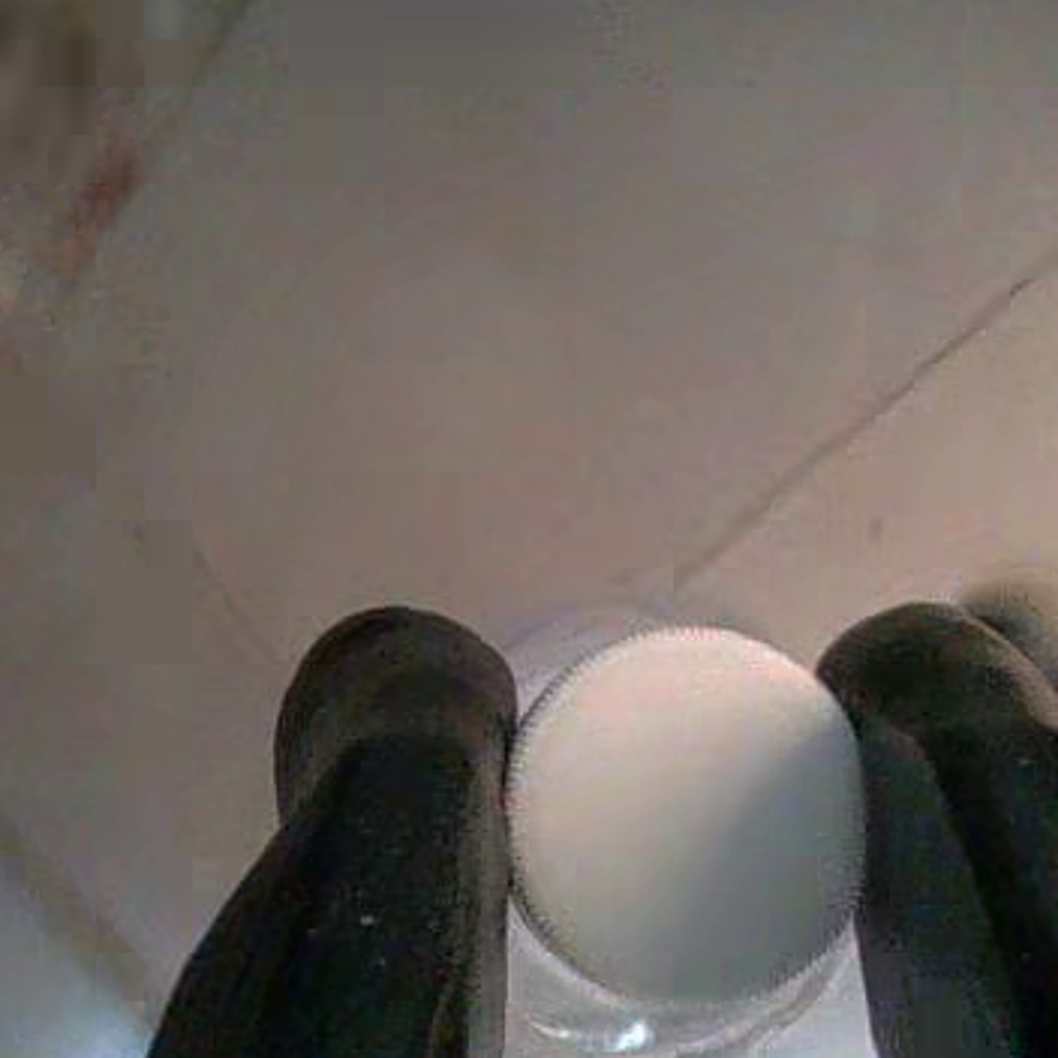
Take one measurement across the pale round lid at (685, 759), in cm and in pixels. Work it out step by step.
Actual size ≈ 2.7 cm
Endpoints: (685, 629), (685, 999)
Size in pixels = 999 − 629 = 370 px
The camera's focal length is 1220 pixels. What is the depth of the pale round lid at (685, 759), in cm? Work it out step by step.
Depth = focal length × actual size / size in pixels = 1220 × 2.7 / 370 = 8.9 cm
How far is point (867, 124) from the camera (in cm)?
57.0
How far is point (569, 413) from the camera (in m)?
0.622
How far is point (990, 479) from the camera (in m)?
0.585
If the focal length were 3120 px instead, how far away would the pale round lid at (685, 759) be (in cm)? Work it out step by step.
Depth = focal length × actual size / size in pixels = 3120 × 2.7 / 370 = 22.8 cm
